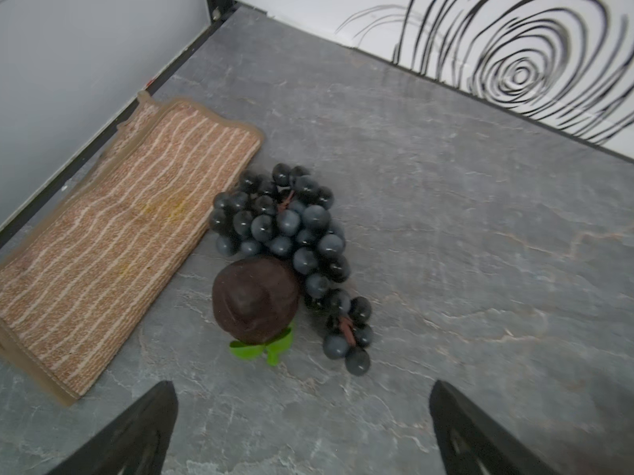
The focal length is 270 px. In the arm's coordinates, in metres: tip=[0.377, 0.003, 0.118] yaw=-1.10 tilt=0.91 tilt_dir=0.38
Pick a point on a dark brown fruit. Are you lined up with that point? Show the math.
Dark brown fruit: at (255, 300)
Where the gripper would land if lowered vertically: (285, 384)
Error right in the image ≈ -0.022 m
Error up in the image ≈ 0.045 m
Image right, in the arm's axes = (cos(yaw), sin(yaw)) = (cos(-1.10), sin(-1.10)) = (0.454, -0.891)
Image up, in the arm's axes = (-sin(yaw), cos(yaw)) = (0.891, 0.454)
Move = error right * image right + error up * image up = -0.022 * (0.454, -0.891) + 0.045 * (0.891, 0.454) = (0.030, 0.040) m
Goal = tip + move = (0.377, 0.003) + (0.030, 0.040) = (0.407, 0.043) m
Distance to move = sqrt(0.030^2 + 0.040^2) = 0.050 m
Lined up (within 0.02 m)? 0.050 >= 0.02, so no
